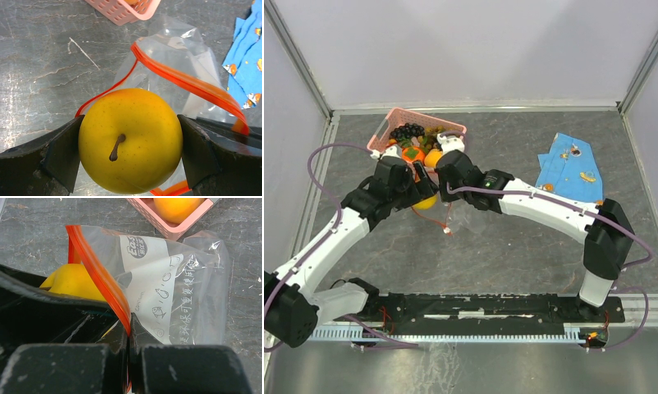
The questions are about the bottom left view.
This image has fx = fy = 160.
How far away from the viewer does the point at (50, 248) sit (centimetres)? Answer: Around 36.7 cm.
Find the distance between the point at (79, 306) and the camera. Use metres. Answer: 0.107 m or so.
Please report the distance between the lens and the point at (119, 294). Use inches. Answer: 4.5 in or so.
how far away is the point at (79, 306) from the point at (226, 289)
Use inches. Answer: Roughly 10.5 in in a straight line.
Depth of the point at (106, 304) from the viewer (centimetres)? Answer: 12.4 cm, roughly.
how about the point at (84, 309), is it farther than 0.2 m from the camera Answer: no
